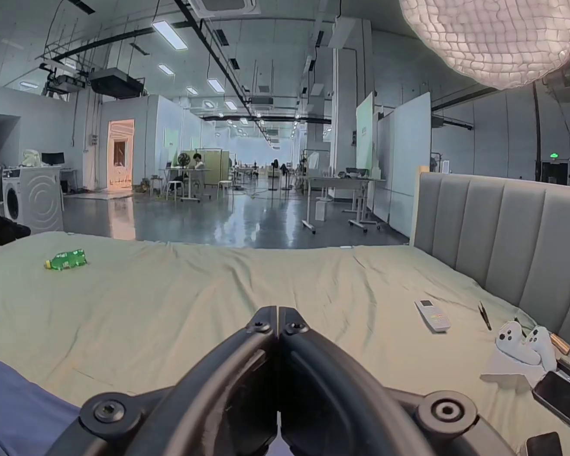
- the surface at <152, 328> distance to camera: 45.4 centimetres
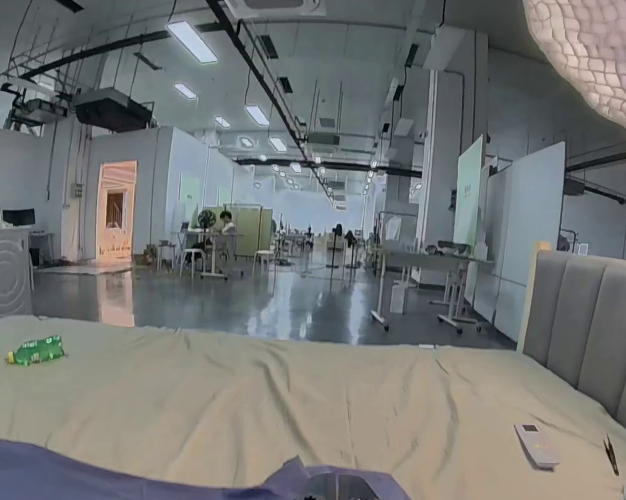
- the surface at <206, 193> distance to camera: 752.4 centimetres
